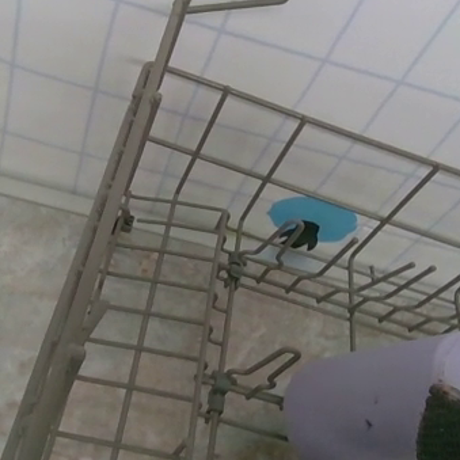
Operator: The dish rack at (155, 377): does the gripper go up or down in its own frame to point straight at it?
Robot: down
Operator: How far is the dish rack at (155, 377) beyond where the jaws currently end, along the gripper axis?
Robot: 24.0 cm
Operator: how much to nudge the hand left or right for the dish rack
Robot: 0.5 cm to the left
